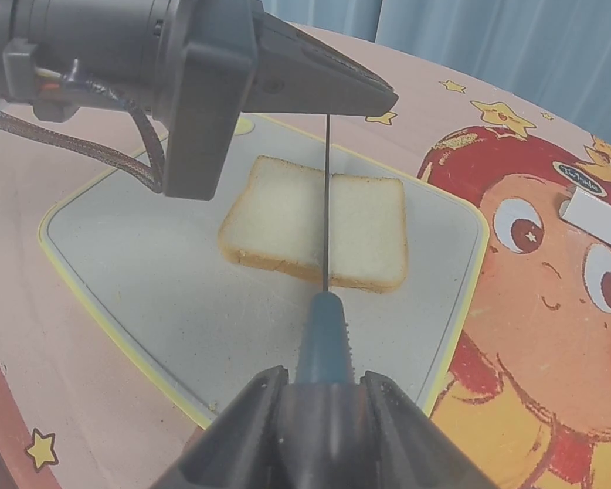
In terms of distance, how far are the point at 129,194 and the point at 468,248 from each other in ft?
0.74

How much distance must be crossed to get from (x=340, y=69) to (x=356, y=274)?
0.10 m

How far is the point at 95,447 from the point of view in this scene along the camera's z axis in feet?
0.35

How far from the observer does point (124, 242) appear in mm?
170

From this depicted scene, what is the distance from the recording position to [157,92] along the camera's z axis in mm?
77

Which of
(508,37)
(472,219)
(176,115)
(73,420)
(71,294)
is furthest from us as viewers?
(508,37)

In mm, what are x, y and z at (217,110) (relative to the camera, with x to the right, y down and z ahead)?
(-20, -30, 64)

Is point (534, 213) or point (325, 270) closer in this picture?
point (325, 270)

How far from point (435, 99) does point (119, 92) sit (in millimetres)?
332

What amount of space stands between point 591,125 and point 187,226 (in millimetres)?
1011

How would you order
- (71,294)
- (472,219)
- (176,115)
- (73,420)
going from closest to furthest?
1. (176,115)
2. (73,420)
3. (71,294)
4. (472,219)

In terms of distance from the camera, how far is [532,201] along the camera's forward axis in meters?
0.21

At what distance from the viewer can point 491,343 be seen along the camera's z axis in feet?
0.46

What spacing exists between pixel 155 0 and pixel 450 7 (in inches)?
36.53

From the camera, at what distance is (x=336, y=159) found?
22.2cm

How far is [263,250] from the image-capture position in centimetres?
15.8

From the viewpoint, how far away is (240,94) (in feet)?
0.20

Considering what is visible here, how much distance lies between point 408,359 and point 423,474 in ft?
0.29

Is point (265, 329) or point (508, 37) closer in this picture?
point (265, 329)

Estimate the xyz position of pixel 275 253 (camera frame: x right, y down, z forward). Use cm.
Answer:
(-1.5, 0.4, 15.7)

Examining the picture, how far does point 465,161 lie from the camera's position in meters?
0.24

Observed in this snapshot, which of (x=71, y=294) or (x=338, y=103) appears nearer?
(x=338, y=103)

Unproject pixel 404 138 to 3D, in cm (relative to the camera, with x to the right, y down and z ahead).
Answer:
(8.7, -9.4, 25.1)
